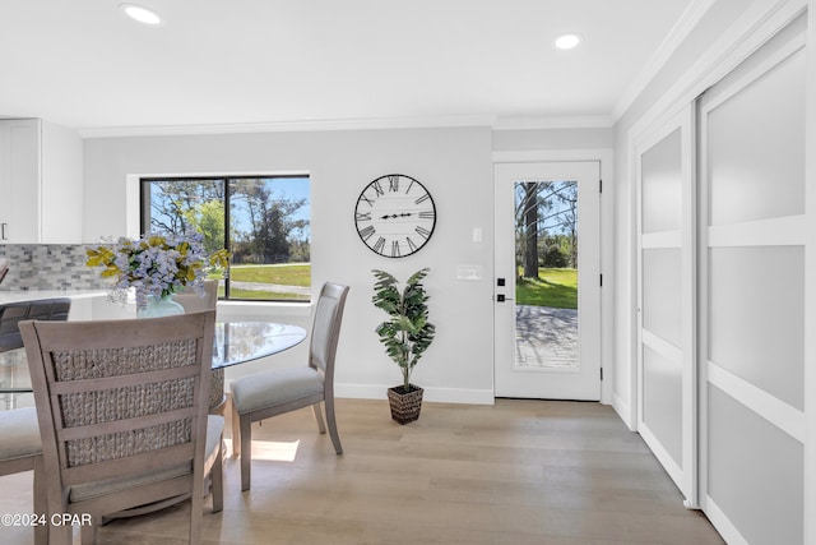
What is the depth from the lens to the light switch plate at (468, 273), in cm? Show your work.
Opposite edges: (456, 272), (482, 272)
Actual size across the line of sight ≈ 20.9 cm
Apparent size = 482 - 456 = 26 px
Focal length ≈ 450 px
Depth = focal length × actual size / apparent size = 450 × 20.9 / 26 = 361.7 cm
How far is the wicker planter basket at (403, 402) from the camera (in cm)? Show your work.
Opposite edges: (403, 385), (403, 425)
Actual size across the line of sight ≈ 28.7 cm
Apparent size = 425 - 385 = 40 px
Depth = focal length × actual size / apparent size = 450 × 28.7 / 40 = 322.9 cm
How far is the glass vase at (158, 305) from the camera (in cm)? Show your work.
Opposite edges: (137, 311), (184, 308)
Actual size across the line of sight ≈ 22.0 cm
Apparent size = √((184 - 137)² + (311 - 308)²) = 47 px
Depth = focal length × actual size / apparent size = 450 × 22.0 / 47 = 210.6 cm
